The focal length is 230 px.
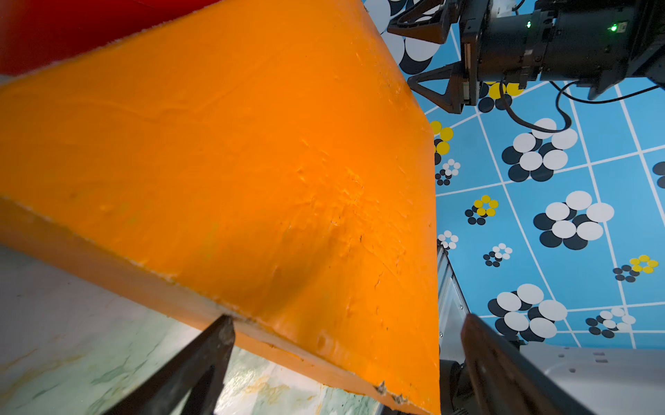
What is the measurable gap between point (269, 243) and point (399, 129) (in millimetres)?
205

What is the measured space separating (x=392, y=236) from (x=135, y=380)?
183 mm

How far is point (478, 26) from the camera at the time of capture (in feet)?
0.720

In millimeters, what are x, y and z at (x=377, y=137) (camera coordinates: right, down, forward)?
(31, -50, 217)

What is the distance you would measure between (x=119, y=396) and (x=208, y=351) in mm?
107

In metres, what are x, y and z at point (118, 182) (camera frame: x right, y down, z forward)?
(-0.067, -0.003, 0.069)

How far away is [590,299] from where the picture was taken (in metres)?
0.460

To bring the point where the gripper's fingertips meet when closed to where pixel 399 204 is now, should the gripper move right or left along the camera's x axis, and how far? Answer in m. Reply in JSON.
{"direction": "right", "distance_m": 0.051}

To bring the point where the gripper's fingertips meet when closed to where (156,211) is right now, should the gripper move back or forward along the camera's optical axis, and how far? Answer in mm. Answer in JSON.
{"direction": "back", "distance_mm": 22}

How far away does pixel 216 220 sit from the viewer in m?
0.087

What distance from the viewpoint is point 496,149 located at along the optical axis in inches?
18.89

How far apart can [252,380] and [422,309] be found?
0.145 m

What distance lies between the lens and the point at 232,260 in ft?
0.284

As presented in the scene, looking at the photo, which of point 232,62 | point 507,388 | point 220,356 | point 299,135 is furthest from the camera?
point 299,135

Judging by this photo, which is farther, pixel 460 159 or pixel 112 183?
pixel 460 159

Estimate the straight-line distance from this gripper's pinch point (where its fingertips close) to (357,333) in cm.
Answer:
3.3

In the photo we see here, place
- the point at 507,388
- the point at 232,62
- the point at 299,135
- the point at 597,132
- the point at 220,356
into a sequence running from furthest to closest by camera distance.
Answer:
1. the point at 597,132
2. the point at 299,135
3. the point at 232,62
4. the point at 220,356
5. the point at 507,388

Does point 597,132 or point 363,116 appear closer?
point 363,116

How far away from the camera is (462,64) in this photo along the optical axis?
258 mm

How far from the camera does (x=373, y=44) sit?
281 mm

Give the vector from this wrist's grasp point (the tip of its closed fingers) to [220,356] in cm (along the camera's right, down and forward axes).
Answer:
(-4.9, 0.9, -0.4)

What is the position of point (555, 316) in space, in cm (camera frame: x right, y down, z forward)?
(45.2, 24.5, 49.9)

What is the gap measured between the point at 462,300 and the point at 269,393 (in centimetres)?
53.1

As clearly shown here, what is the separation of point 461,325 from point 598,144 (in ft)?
1.372

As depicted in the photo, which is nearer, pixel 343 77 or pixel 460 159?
pixel 343 77

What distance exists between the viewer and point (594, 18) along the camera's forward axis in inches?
7.63

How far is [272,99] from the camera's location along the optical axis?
13.0 centimetres
